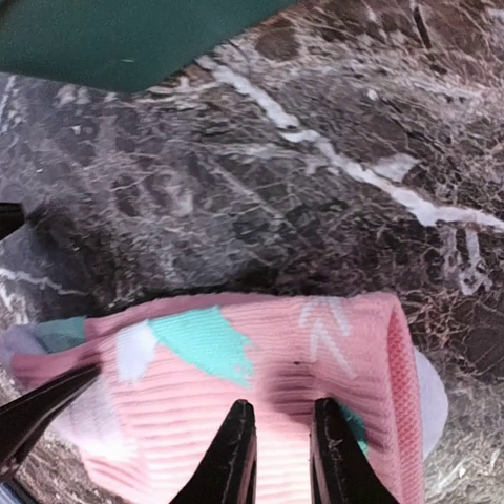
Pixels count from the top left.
### In a top-bottom mirrored copy of this photo, which side shows the green divided tray at (107,44), left or right?
left

### Would the green divided tray at (107,44) appear on the left or right if this photo were shown unmirrored?
left

